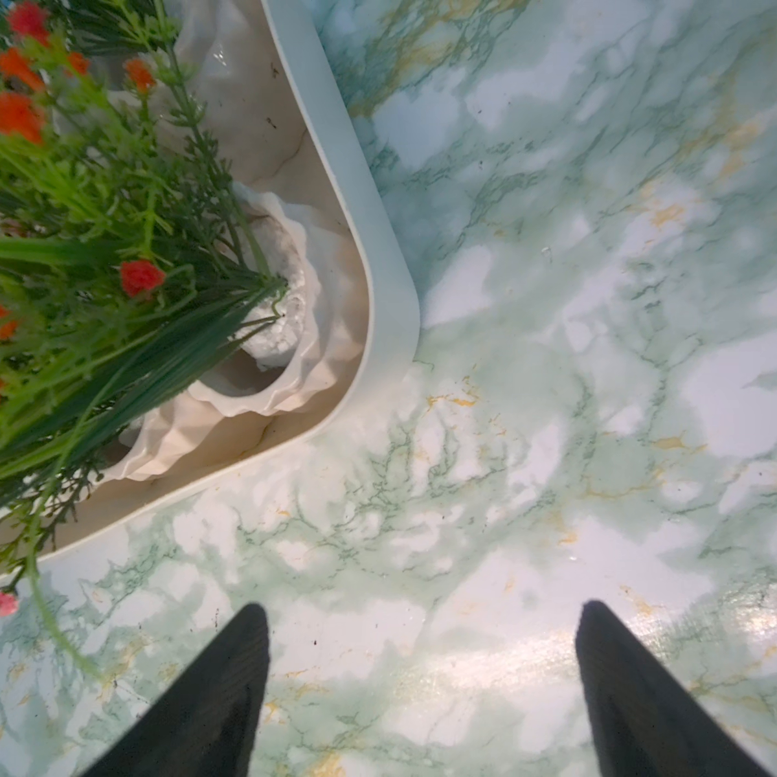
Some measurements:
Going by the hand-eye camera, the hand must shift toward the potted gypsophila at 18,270 up.
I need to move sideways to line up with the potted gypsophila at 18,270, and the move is four inches left.
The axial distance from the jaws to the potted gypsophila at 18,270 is two inches.
